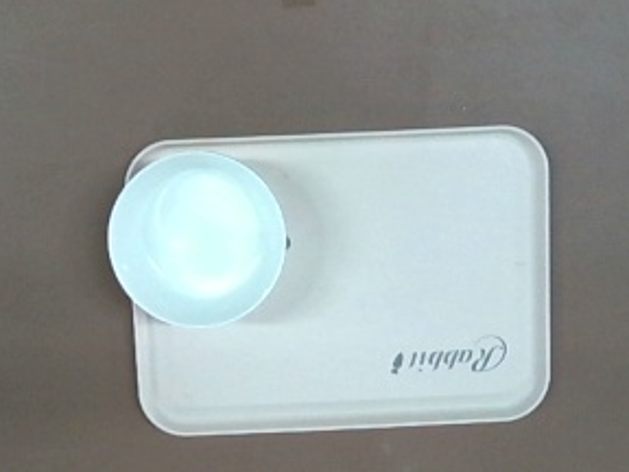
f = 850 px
the point at (156, 195) camera distance = 58.1 centimetres
range to the tray at (431, 278) = 63.1 centimetres
the point at (156, 195) to the tray at (431, 278) dist = 21.0 centimetres
